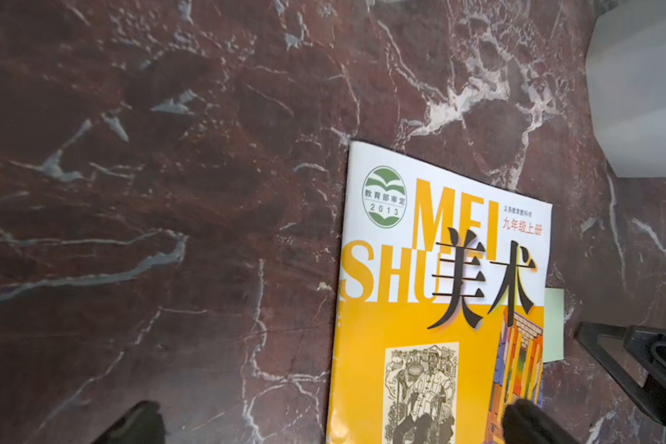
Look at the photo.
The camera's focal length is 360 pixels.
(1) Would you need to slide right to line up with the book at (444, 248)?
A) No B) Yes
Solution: B) Yes
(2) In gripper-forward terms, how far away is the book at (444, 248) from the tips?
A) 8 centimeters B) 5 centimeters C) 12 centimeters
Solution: C) 12 centimeters
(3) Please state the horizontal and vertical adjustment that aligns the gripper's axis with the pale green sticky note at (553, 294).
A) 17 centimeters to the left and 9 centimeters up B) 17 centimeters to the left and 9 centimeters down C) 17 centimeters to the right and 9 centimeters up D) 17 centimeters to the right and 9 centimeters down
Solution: D) 17 centimeters to the right and 9 centimeters down
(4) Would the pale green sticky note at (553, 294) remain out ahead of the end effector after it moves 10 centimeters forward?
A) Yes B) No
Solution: A) Yes
